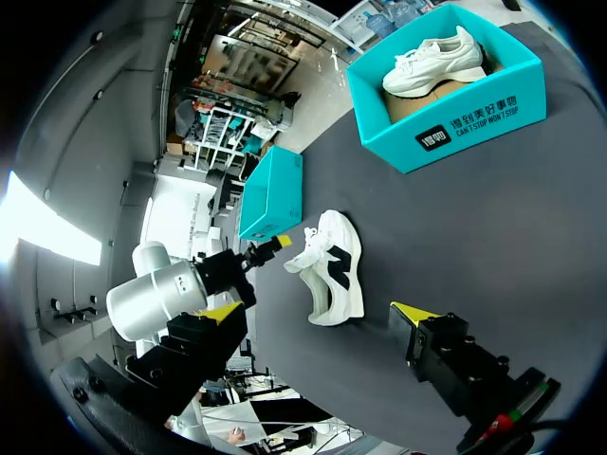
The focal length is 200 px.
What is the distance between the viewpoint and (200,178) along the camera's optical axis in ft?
13.906

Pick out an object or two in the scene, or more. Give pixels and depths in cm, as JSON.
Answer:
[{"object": "shoe", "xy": [335, 270], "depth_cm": 42.7}]

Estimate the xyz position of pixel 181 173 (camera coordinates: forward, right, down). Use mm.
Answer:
(4030, -3477, -1511)

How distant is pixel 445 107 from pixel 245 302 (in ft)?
1.491

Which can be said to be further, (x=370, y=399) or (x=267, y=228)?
(x=267, y=228)

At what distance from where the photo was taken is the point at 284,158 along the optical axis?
2.387 feet

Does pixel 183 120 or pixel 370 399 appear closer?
pixel 370 399

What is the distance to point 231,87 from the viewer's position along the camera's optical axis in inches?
96.37

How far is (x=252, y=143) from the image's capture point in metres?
3.592

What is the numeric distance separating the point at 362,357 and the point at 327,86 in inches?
120.35

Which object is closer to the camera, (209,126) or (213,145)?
(209,126)

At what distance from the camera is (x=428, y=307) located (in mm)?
309

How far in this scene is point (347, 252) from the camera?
455mm

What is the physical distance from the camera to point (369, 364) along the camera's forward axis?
0.382m

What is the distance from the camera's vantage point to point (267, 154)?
0.761 metres

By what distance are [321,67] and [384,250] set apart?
3.682m

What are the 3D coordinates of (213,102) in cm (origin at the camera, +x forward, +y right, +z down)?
(241.9, -171.9, -214.4)

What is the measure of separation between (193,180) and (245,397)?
15.402ft
